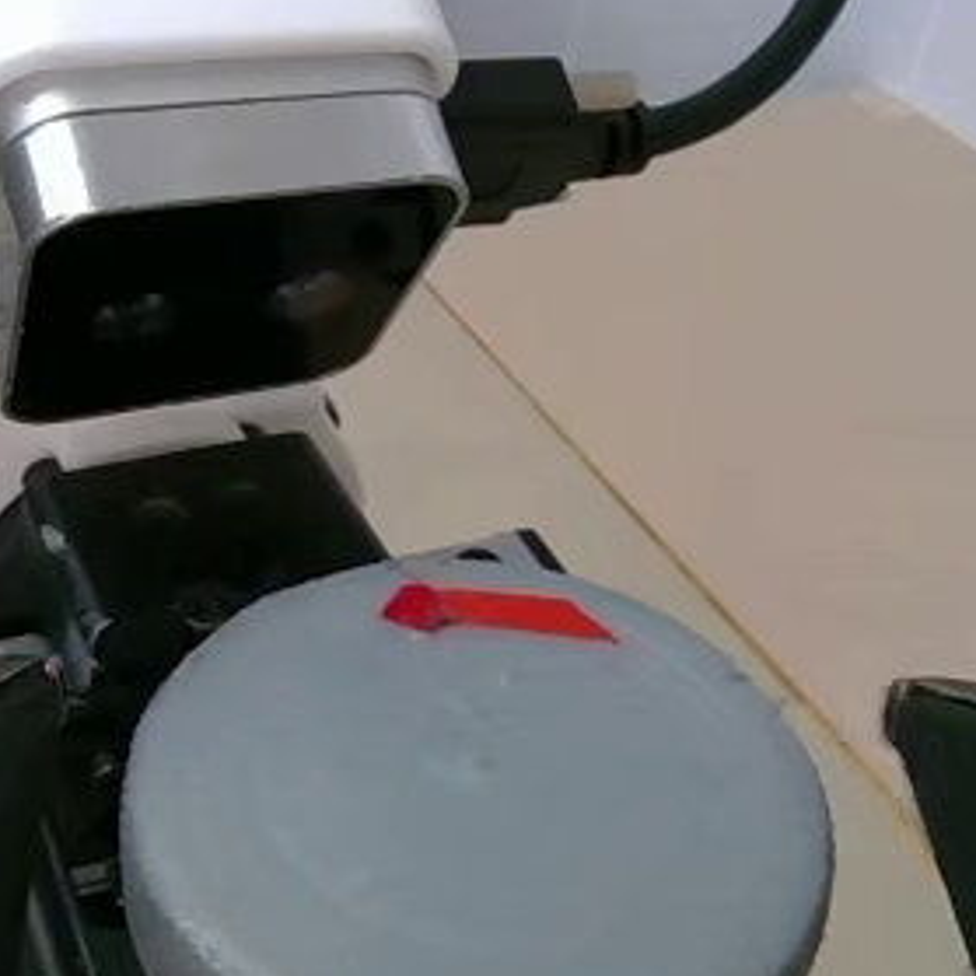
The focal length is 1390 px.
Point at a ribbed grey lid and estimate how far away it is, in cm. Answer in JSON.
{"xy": [477, 855], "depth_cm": 8.5}
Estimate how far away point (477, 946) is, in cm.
7.9
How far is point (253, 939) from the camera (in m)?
0.079
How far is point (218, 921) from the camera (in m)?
0.081
